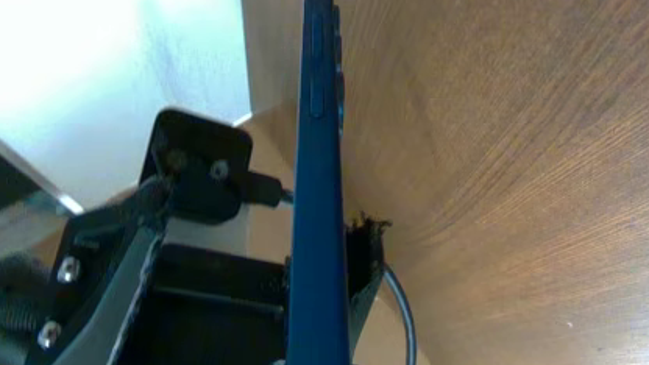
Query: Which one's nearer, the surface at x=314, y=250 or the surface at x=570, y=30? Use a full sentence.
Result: For the surface at x=314, y=250 versus the surface at x=570, y=30, closer to the camera is the surface at x=314, y=250.
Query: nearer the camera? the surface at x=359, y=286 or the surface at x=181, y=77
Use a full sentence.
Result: Depth-wise, of the surface at x=359, y=286 and the surface at x=181, y=77, the nearer is the surface at x=359, y=286.
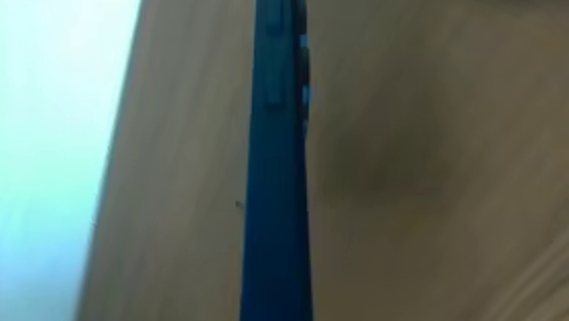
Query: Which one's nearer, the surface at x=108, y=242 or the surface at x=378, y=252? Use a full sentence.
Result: For the surface at x=108, y=242 versus the surface at x=378, y=252, closer to the camera is the surface at x=378, y=252.
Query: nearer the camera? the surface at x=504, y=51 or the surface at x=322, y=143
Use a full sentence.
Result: Depth-wise, of the surface at x=504, y=51 and the surface at x=322, y=143, the nearer is the surface at x=504, y=51.
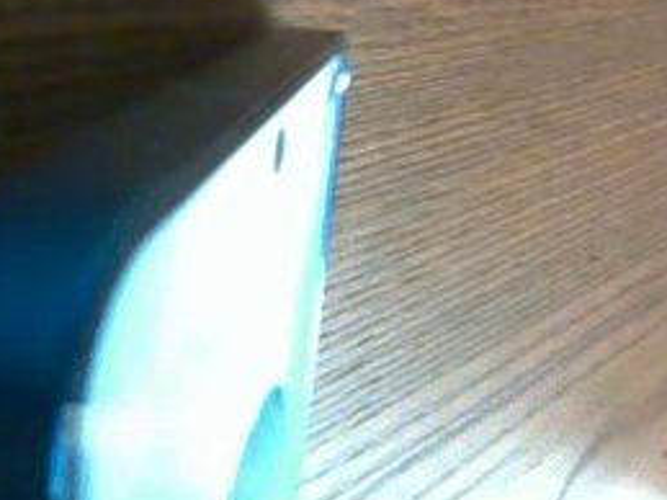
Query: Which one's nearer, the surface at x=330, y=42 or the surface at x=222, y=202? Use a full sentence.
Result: For the surface at x=330, y=42 versus the surface at x=222, y=202, closer to the camera is the surface at x=222, y=202.
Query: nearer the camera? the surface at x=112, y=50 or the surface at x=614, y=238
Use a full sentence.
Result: Depth-wise, of the surface at x=112, y=50 and the surface at x=614, y=238, the nearer is the surface at x=112, y=50.
